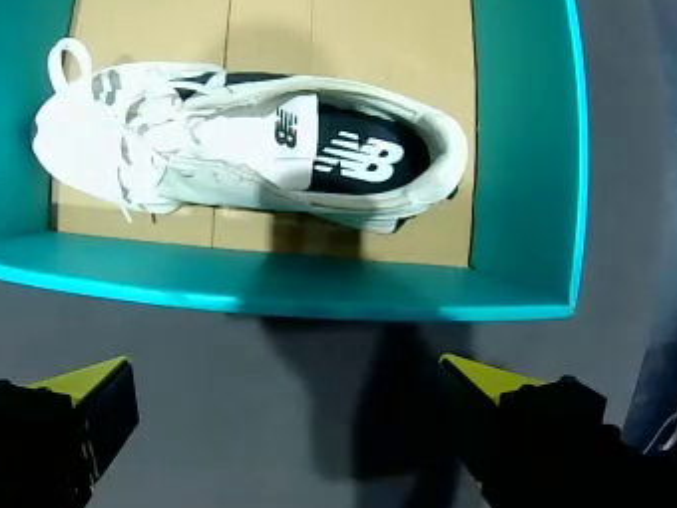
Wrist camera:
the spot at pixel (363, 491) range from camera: 0.365 meters
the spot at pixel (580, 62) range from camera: 0.200 meters
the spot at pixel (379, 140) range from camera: 0.273 meters
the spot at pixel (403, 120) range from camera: 0.252 meters
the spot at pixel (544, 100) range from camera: 0.237 meters
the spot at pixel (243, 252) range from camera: 0.309 meters
